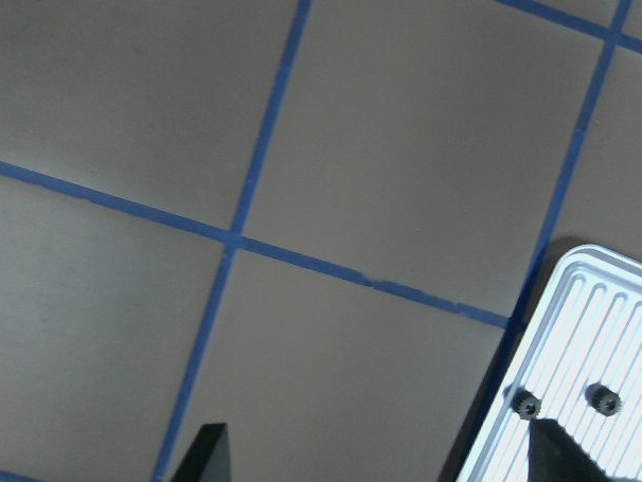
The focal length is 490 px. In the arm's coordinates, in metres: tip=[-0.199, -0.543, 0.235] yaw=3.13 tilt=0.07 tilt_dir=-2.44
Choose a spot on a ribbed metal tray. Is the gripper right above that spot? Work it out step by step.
Ribbed metal tray: at (602, 327)
Going straight down, the gripper lands at: (340, 312)
Offset right in the picture: about 0.216 m
Offset up in the picture: about -0.018 m
Picture right, in the arm's axes = (cos(yaw), sin(yaw)) = (cos(3.13), sin(3.13)) = (-1.000, 0.012)
Picture up, in the arm's axes = (-sin(yaw), cos(yaw)) = (-0.012, -1.000)
Move = offset right * picture right + offset up * picture up = 0.216 * (-1.000, 0.012) + (-0.018) * (-0.012, -1.000) = (-0.216, 0.021) m
New position = tip + move = (-0.199, -0.543) + (-0.216, 0.021) = (-0.415, -0.522) m
Length of the move = sqrt((-0.216)^2 + 0.021^2) = 0.217 m
Lined up (within 0.02 m)? 0.217 >= 0.02, so no
